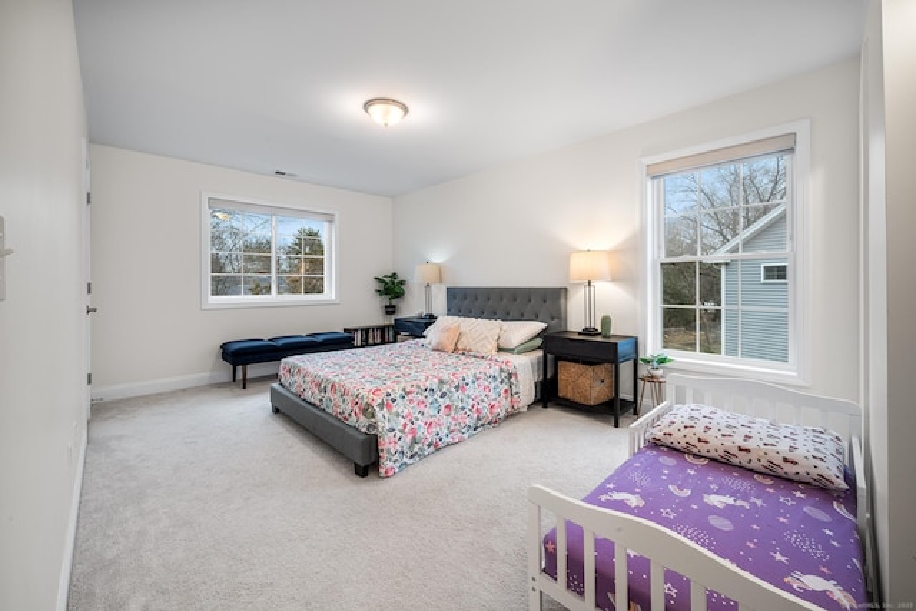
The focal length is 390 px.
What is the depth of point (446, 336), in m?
3.945
